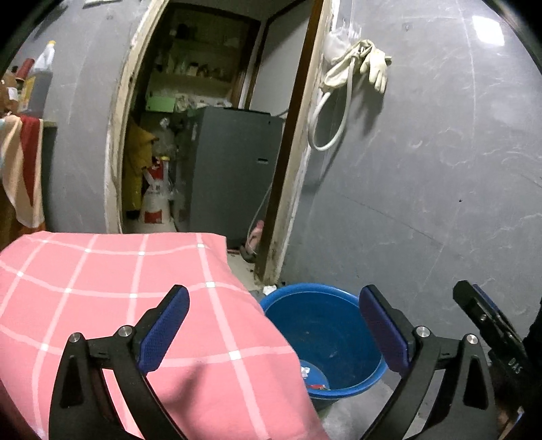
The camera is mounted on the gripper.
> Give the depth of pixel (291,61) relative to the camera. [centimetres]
106.3
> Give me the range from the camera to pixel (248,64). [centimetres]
149.0
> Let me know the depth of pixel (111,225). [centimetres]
55.6
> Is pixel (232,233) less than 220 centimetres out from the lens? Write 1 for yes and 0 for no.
1
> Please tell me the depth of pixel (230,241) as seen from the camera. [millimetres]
1265
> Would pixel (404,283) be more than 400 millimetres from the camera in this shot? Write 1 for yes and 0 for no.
1
